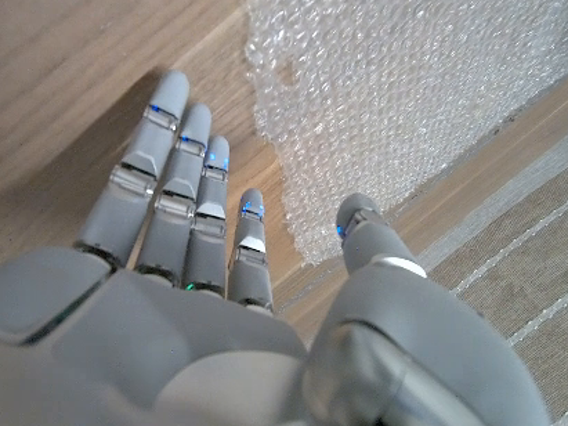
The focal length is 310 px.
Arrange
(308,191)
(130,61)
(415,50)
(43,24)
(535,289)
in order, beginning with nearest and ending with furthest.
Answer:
1. (43,24)
2. (130,61)
3. (415,50)
4. (308,191)
5. (535,289)

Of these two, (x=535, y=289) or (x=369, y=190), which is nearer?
(x=369, y=190)

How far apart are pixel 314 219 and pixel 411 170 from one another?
0.461 feet

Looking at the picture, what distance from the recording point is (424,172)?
1.349 feet

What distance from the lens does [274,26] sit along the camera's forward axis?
6.63 inches

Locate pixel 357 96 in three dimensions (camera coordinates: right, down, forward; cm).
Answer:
(5.4, -8.2, 24.6)

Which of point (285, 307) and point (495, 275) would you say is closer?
point (285, 307)

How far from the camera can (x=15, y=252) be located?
158 mm

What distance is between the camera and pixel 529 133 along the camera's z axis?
1.857ft

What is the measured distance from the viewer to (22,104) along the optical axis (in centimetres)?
12.1

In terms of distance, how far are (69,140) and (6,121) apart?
1.00 inches

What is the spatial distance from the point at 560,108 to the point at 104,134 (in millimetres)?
688

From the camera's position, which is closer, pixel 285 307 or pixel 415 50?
pixel 415 50

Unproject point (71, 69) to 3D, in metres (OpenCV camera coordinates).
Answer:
(-0.093, -0.058, 0.124)

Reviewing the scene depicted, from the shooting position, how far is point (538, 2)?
307 millimetres

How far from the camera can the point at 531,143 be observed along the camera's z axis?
603 millimetres

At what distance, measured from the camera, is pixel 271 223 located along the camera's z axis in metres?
0.290

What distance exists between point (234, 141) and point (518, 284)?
2.086ft

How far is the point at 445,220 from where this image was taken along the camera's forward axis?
2.048 ft

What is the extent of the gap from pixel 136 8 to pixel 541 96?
0.541 m

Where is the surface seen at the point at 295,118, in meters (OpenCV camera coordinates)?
(0.006, -0.062, 0.222)

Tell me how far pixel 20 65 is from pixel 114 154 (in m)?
0.054

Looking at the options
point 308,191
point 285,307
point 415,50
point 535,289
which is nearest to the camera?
point 415,50
